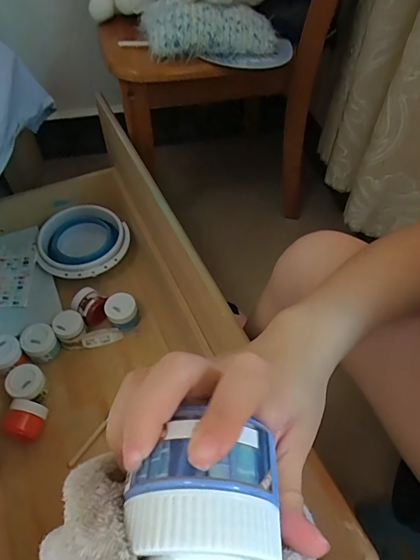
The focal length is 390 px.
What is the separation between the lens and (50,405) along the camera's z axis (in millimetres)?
702

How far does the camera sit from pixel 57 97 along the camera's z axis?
990mm

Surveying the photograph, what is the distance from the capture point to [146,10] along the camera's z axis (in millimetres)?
667

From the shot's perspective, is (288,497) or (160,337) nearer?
(288,497)

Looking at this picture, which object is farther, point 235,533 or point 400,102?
point 400,102

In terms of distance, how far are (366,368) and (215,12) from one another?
591 millimetres

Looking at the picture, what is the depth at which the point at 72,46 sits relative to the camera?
0.87 meters

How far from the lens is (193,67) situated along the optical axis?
2.179 feet

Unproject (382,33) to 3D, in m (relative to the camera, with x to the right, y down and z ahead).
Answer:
(0.295, -0.420, 0.673)

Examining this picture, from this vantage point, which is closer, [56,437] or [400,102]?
[400,102]

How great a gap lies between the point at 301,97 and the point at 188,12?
0.845ft

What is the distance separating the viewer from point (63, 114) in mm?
1030

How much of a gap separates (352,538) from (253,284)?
2.178 ft

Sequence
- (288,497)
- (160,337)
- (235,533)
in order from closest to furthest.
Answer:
(235,533) < (288,497) < (160,337)

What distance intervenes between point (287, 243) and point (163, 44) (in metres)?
0.62

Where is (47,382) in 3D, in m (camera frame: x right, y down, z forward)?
(-0.300, 0.189, 0.720)

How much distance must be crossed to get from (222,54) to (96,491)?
689mm

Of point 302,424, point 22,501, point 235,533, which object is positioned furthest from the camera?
point 22,501

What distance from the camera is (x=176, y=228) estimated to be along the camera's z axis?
602mm

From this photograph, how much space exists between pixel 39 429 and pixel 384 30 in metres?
0.88

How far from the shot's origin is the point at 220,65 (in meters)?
0.66

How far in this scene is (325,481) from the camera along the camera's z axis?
0.40 meters

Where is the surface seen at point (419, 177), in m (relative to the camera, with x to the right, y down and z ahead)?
(0.365, -0.178, 0.683)
